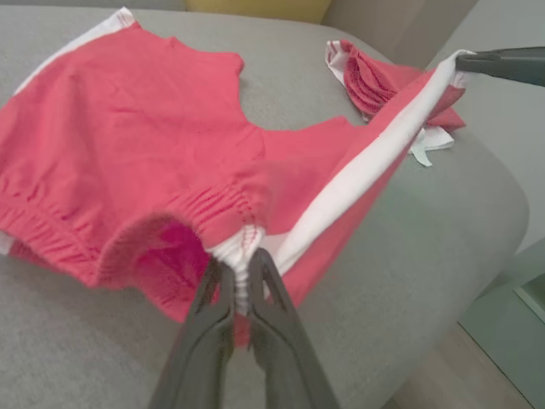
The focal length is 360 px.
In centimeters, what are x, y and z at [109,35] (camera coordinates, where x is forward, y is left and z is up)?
(32.9, 15.3, 16.0)

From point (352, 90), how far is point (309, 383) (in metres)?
0.448

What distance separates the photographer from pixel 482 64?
281 millimetres

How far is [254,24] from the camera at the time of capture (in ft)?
1.772

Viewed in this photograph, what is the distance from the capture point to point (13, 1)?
1.474ft

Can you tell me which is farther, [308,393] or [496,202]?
[496,202]

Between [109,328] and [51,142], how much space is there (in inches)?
4.40

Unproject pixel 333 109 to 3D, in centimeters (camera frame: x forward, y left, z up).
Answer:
(43.3, -7.0, 11.1)

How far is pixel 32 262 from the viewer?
7.14 inches

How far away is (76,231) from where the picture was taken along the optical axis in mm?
161

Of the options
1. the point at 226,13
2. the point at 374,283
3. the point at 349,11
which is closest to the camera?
the point at 374,283

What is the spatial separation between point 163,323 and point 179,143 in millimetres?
141

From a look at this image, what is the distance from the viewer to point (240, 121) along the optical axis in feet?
1.052

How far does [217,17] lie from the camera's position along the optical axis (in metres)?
0.510

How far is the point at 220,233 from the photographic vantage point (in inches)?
3.72

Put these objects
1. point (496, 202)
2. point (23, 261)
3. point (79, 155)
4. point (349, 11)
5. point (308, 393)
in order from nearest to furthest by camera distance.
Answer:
point (308, 393) → point (23, 261) → point (79, 155) → point (496, 202) → point (349, 11)

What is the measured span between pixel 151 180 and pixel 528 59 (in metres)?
0.282

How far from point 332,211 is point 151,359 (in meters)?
0.132

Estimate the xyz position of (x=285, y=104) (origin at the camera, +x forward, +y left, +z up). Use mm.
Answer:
(395, -14, 108)

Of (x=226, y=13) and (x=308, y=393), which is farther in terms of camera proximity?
(x=226, y=13)

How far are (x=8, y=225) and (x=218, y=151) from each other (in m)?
0.167

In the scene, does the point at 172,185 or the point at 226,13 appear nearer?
the point at 172,185

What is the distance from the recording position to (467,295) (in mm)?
367
